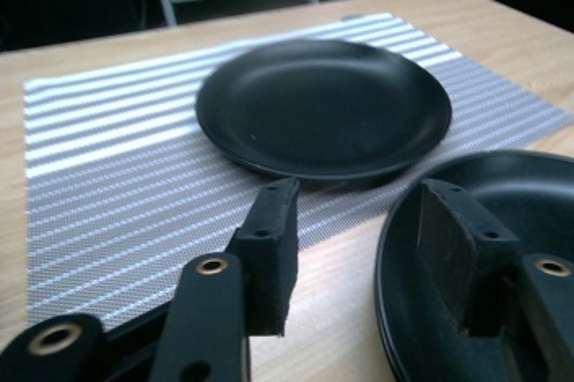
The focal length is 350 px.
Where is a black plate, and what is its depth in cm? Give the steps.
Position in the image: (321, 109)
Edges: (195, 110), (449, 110)
Apparent size = 449 − 195 = 254 px
Actual size ≈ 20.5 cm
Distance from the camera = focal length × actual size ÷ apparent size = 350 × 20.5 ÷ 254 = 28.2 cm
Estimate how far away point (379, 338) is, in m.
0.19
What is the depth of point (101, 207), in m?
0.24
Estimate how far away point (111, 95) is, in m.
0.33
